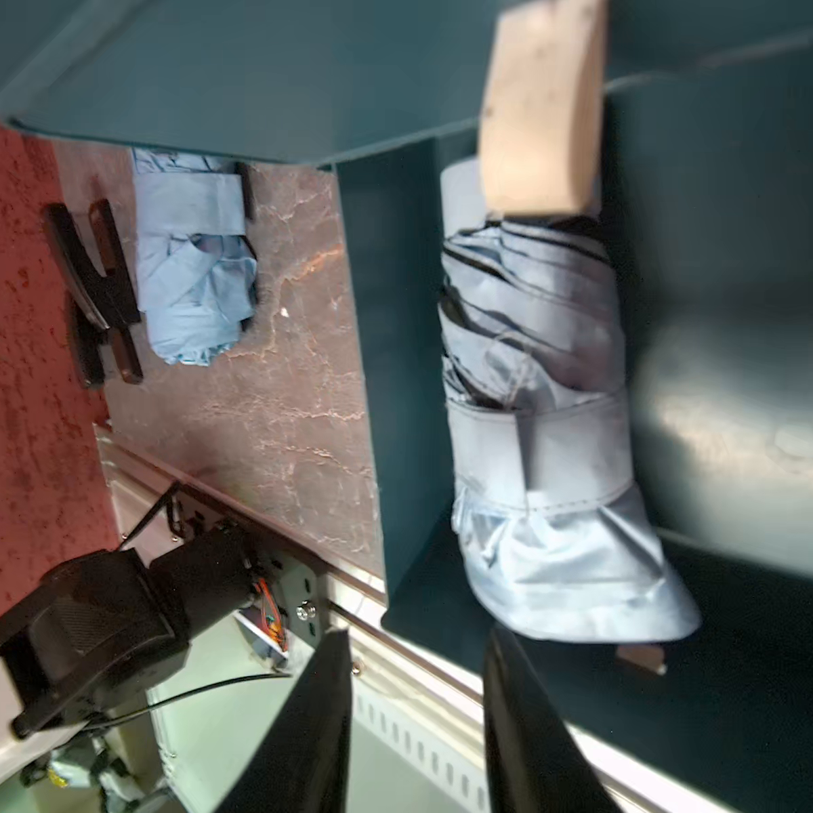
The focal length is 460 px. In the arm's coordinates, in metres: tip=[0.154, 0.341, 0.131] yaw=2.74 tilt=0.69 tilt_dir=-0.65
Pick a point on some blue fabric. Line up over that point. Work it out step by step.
Blue fabric: pixel (194, 252)
Where the gripper would land: (545, 517)
Gap right in the picture ≈ -0.221 m
Gap up in the picture ≈ 0.072 m
Picture right, in the arm's axes = (cos(yaw), sin(yaw)) = (cos(2.74), sin(2.74)) = (-0.920, 0.391)
Picture up, in the arm's axes = (-sin(yaw), cos(yaw)) = (-0.391, -0.920)
Move = gap right * picture right + gap up * picture up = -0.221 * (-0.920, 0.391) + 0.072 * (-0.391, -0.920) = (0.175, -0.153) m
Goal = tip + move = (0.154, 0.341) + (0.175, -0.153) = (0.329, 0.188) m
Distance to move = sqrt(0.175^2 + (-0.153)^2) = 0.232 m
Lined up before moving (within 0.02 m)? 0.232 >= 0.02, so no
